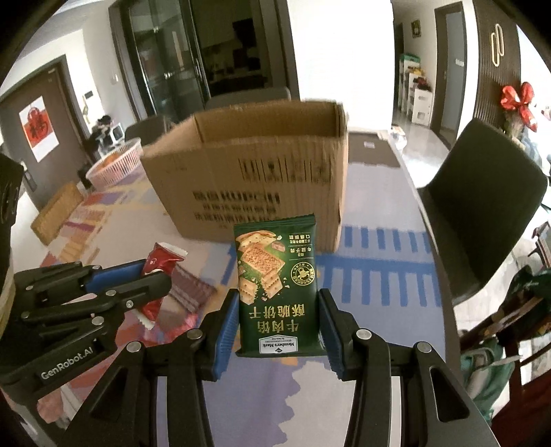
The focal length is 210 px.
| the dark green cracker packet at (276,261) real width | 4.2 centimeters |
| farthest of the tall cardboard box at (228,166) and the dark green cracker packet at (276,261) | the tall cardboard box |
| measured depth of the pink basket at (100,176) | 49.0 centimeters |
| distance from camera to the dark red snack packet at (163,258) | 13.9 centimeters |
